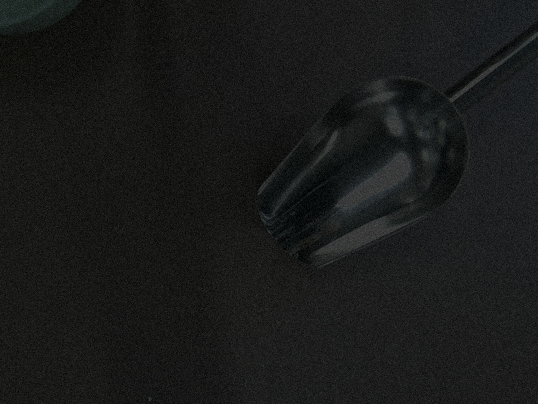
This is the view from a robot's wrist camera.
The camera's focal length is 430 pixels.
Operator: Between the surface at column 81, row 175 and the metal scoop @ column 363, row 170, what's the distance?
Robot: 20.8 cm
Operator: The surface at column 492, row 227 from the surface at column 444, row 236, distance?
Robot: 3.7 cm
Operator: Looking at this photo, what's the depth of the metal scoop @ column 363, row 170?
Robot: 30.1 cm
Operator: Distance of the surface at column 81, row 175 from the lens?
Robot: 32.2 cm
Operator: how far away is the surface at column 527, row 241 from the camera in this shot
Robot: 32.4 cm
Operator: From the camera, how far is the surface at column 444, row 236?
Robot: 32.4 cm
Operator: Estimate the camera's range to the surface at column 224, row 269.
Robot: 32.3 cm
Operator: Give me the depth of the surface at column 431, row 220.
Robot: 32.4 cm
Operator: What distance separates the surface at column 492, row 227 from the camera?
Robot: 32.4 cm
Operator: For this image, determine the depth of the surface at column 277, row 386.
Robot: 32.5 cm
